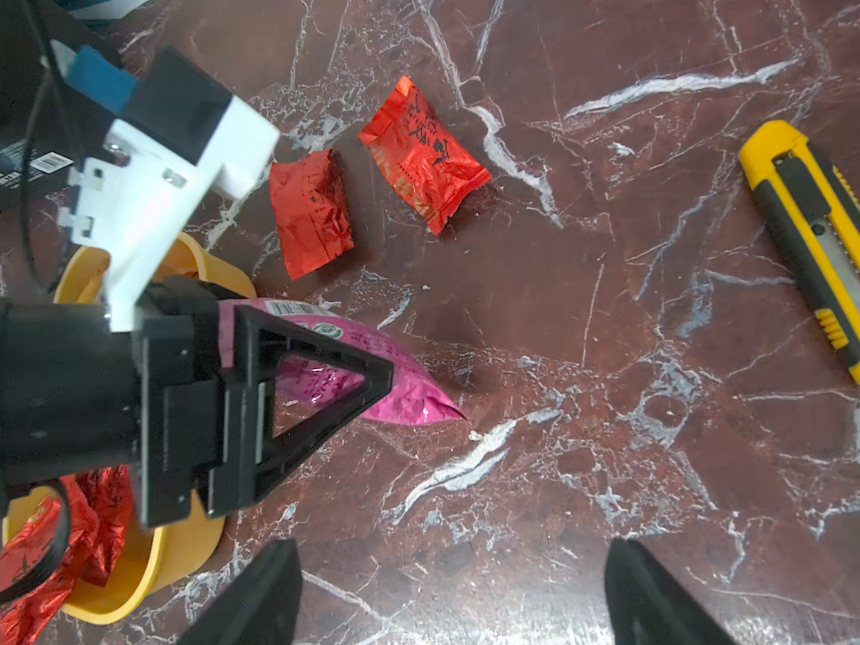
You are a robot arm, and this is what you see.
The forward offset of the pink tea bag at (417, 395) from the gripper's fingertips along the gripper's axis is 13.0 cm.
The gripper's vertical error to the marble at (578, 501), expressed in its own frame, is 11.6 cm down.
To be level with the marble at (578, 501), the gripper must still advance 11.8 cm.
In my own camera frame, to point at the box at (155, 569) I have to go down.
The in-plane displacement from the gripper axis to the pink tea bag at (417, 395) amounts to 1.9 cm to the left and 5.5 cm down.
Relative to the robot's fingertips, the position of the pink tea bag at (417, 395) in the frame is higher.
